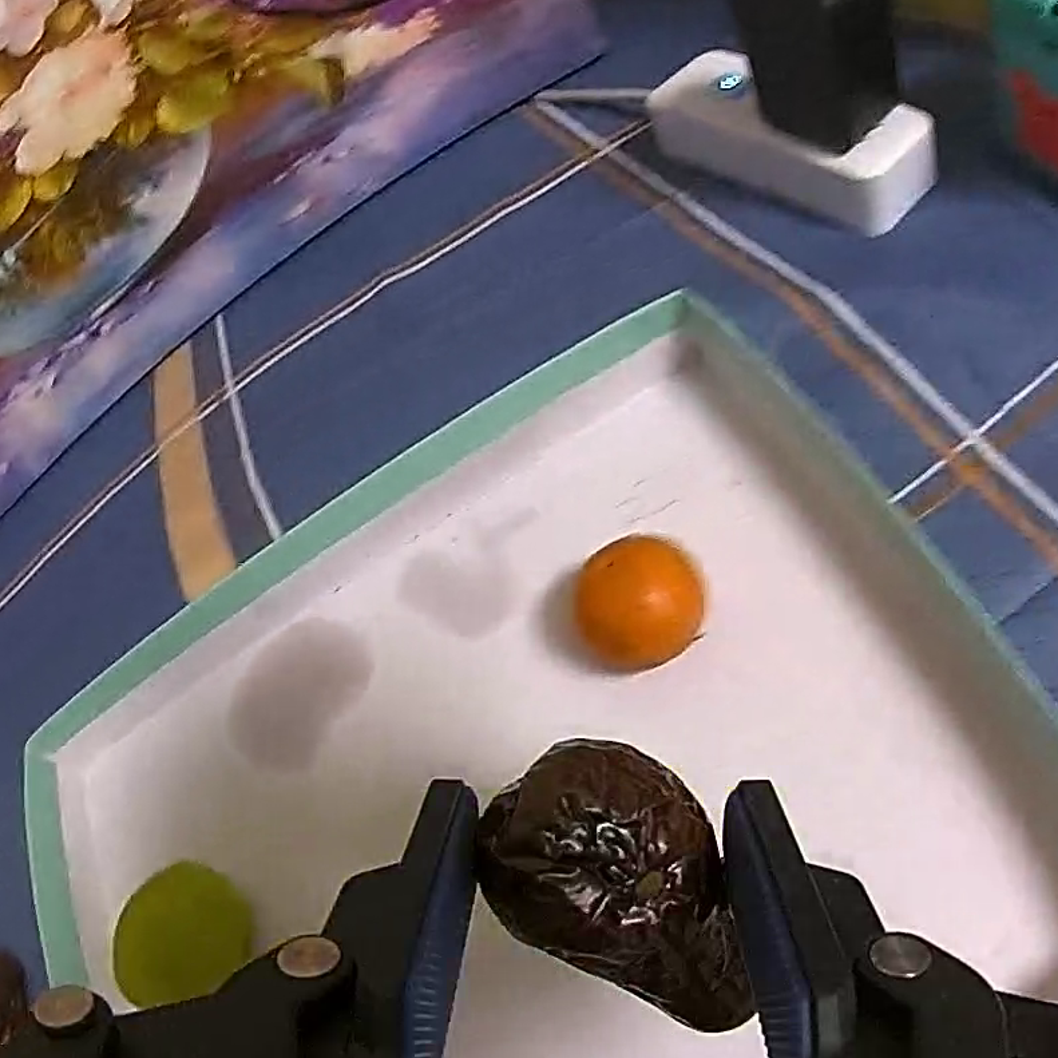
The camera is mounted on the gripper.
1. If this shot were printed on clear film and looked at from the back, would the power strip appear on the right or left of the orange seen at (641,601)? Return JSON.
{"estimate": "left"}
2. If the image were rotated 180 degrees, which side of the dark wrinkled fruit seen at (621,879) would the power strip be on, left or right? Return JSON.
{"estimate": "left"}
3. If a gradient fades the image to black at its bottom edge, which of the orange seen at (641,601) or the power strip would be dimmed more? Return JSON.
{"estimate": "the orange"}
